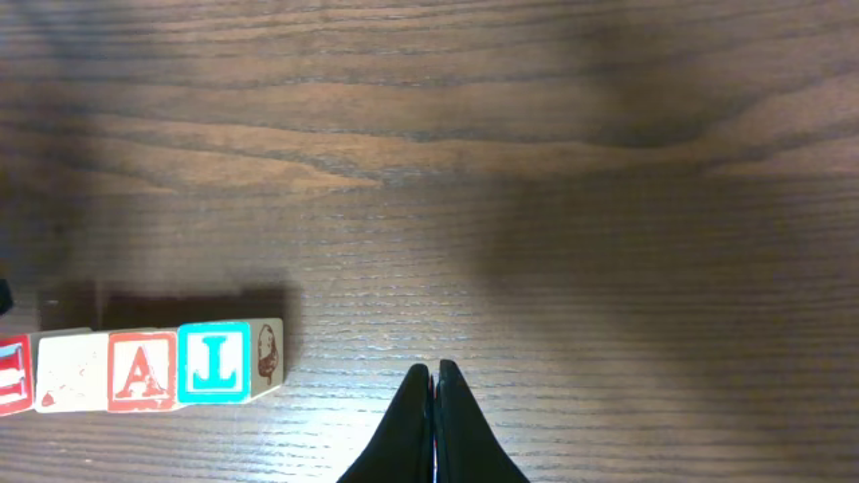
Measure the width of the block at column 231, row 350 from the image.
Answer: 3.9 centimeters
